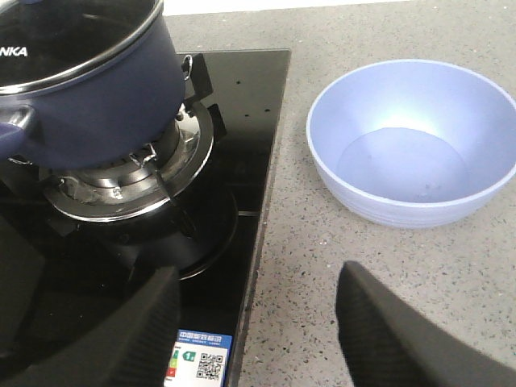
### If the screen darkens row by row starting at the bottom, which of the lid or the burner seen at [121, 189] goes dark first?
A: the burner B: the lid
A

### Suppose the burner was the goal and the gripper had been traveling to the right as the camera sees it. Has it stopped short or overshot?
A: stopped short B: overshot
B

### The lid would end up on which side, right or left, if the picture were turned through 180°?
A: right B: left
A

